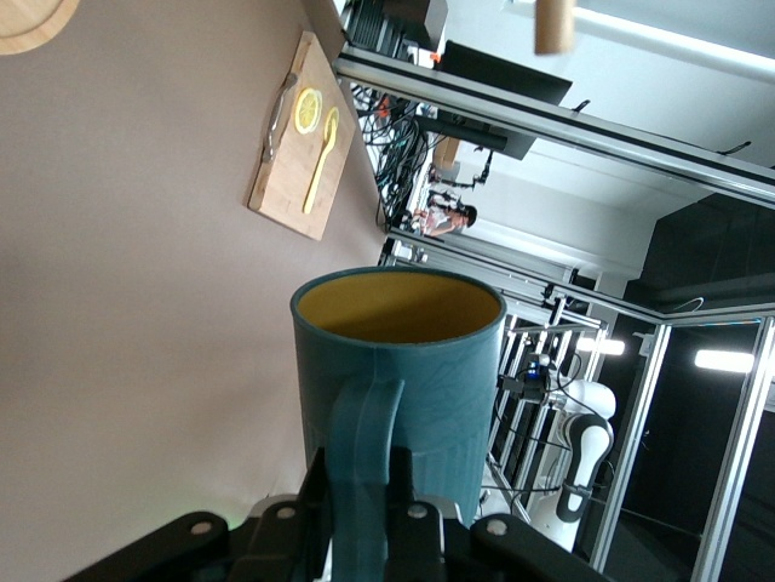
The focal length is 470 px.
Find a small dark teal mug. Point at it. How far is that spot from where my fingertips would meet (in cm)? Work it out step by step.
Where the fingertips would meet: pixel (361, 473), depth ~ 16.4 cm
Small dark teal mug: pixel (385, 394), depth ~ 13.5 cm
Forward = object depth - fingertip depth = 13.5 - 16.4 = -2.9 cm
Right of the fingertips ~ 0.9 cm
Down from the fingertips ~ -3.4 cm
Straight-line distance = sqrt(forward**2 + right**2 + down**2) = sqrt((-2.9)**2 + 0.9**2 + (-3.4)**2) = 4.6 cm
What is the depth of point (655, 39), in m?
2.696
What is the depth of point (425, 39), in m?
0.811
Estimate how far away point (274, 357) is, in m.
0.929
